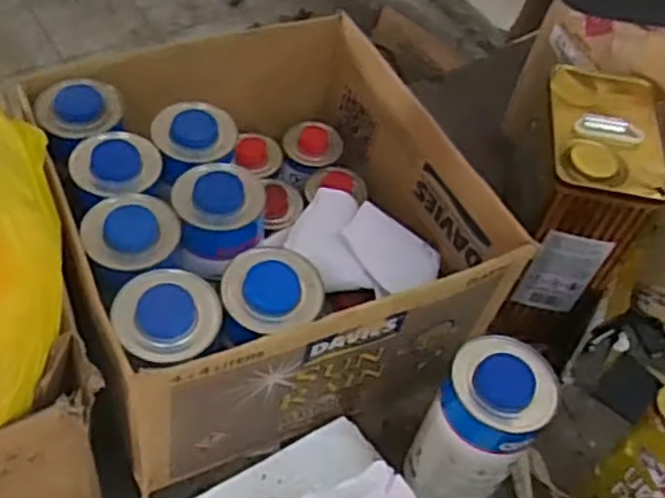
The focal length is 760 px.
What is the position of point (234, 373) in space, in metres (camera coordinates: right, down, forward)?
(-0.075, 0.096, 0.577)

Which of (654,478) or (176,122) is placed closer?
(654,478)

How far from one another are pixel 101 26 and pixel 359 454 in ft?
5.916

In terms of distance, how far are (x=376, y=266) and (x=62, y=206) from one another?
30.2 cm

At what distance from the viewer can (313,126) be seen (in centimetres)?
89.7

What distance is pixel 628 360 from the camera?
2.852 feet

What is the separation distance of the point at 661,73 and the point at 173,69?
1.644 ft

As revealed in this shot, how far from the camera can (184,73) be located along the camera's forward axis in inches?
32.54

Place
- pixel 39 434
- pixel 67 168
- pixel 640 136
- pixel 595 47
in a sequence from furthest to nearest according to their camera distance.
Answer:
pixel 595 47 > pixel 640 136 > pixel 67 168 > pixel 39 434

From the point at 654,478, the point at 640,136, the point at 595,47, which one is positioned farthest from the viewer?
the point at 595,47

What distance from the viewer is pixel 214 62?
0.835 m

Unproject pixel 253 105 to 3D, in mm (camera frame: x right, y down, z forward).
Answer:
(-95, -171, 892)

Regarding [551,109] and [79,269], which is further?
[551,109]

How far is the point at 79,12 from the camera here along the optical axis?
218.7 cm

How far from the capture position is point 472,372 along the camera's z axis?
1.993 ft

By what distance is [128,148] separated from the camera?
0.670m

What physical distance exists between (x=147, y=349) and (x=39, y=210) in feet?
0.454

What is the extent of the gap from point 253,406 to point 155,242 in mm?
164

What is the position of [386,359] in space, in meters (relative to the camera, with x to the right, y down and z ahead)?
(0.048, 0.101, 0.704)

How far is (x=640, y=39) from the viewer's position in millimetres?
783

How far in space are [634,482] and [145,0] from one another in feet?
7.048

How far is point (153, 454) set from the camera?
636mm
